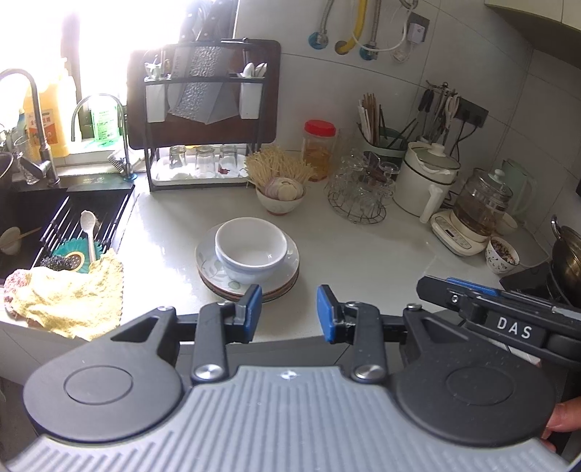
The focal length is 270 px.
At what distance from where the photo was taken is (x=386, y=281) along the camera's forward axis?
0.549 metres

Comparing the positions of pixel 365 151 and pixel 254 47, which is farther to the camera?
pixel 365 151

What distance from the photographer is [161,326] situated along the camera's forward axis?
0.079 metres

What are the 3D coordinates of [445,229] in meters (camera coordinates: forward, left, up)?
(0.685, -0.442, -0.003)

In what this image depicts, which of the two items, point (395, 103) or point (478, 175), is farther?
point (395, 103)

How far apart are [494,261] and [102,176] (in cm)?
118.2

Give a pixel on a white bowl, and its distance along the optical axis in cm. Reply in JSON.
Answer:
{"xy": [251, 247], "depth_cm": 50.9}

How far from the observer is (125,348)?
6.1 centimetres

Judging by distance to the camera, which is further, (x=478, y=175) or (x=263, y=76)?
(x=478, y=175)

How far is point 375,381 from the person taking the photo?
0.056 m

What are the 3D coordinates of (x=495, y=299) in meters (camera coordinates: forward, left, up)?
(0.116, -0.115, -0.040)

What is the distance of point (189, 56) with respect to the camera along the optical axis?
472mm

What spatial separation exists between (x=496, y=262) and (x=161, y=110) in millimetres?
955

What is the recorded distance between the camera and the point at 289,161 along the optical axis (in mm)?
659

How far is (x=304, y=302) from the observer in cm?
48.0

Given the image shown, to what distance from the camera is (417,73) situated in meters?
0.740

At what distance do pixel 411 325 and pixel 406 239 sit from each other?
652 millimetres

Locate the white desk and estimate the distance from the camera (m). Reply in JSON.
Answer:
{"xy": [363, 254], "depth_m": 0.605}

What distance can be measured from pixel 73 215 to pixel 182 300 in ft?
1.744
